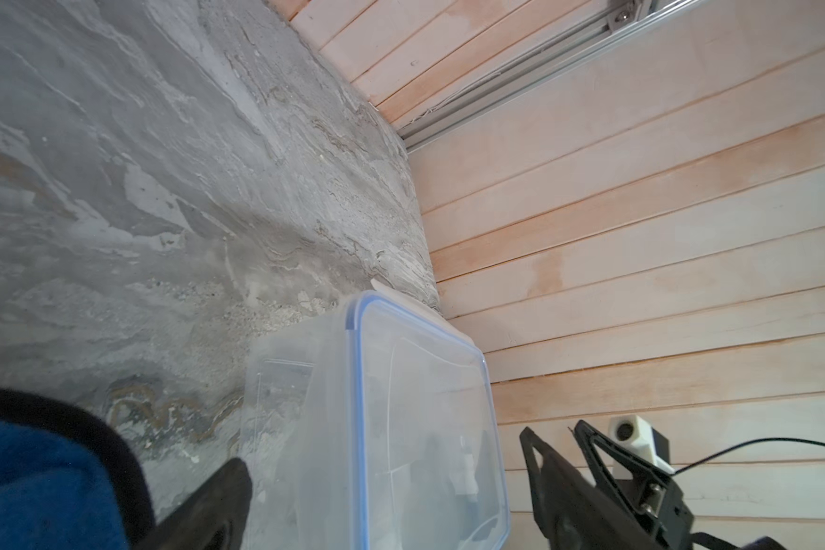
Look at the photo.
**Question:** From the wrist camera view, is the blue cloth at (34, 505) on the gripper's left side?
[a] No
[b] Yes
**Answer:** b

